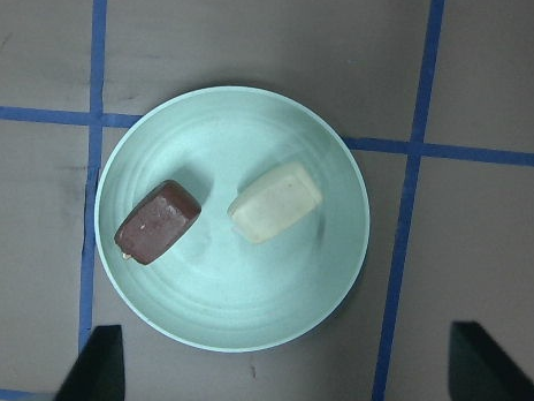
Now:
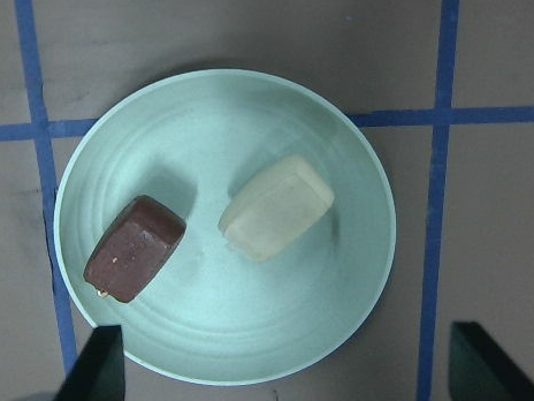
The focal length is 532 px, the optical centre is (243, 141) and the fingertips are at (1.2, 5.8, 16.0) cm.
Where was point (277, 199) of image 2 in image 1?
[277, 193]
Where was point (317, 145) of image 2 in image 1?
[313, 159]
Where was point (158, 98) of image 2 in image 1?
[193, 104]
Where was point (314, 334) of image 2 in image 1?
[292, 317]
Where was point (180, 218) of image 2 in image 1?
[197, 202]
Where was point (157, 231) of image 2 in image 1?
[180, 207]
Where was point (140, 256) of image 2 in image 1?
[164, 226]
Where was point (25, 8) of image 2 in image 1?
[100, 23]
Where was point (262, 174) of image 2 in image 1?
[267, 174]
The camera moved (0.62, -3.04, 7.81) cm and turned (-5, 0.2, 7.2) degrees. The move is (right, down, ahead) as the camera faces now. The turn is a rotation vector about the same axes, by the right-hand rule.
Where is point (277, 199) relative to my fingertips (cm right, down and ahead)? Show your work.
Same point in image 1: (277, 193)
Lens distortion: small
With the camera's turn undone = (277, 193) rotated by (5, -0.2, -7.2) degrees = (278, 142)
Parallax in y = 142 − 199 = -57 px
Pixels from centre = 142 − 141 = 1 px
Depth = (focal length × move down − pixels from centre × move ahead) / parallax = (532 × (-3.04) − 1 × 7.81) / (-57) = (-1617.28 − 7.81) / (-57) = -1625.09 / (-57) = 28.5 cm
Right of the camera = (x − centre x) × depth / focal length = (277 − 243) × 28.5 / 532 = 1.8 cm
Down from the camera = (y − centre y) × depth / focal length = (199 − 141) × 28.5 / 532 = 3.1 cm
Offset = (right, down, depth) − fingertips = (1.8, 3.1, 28.5) − (1.2, 5.8, 16.0) = (0.6, -2.7, 12.5) cm
Is that point where the fingertips would close? no
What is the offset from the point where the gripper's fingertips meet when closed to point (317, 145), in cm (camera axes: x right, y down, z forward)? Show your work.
Same point in image 1: (313, 159)
Lens distortion: small
With the camera's turn undone = (313, 159) rotated by (5, -0.2, -7.2) degrees = (310, 104)
Parallax in y = 104 − 145 = -41 px
Pixels from centre = 104 − 141 = -37 px
Depth = (focal length × move down − pixels from centre × move ahead) / parallax = (532 × (-3.04) − (-37) × 7.81) / (-41) = (-1617.28 − (-288.97)) / (-41) = -1328.31 / (-41) = 32.4 cm
Right of the camera = (x − centre x) × depth / focal length = (317 − 243) × 32.4 / 532 = 4.5 cm
Down from the camera = (y − centre y) × depth / focal length = (145 − 141) × 32.4 / 532 = 0.2 cm
Offset = (right, down, depth) − fingertips = (4.5, 0.2, 32.4) − (1.2, 5.8, 16.0) = (3.3, -5.6, 16.4) cm
Is that point where the fingertips would close? no
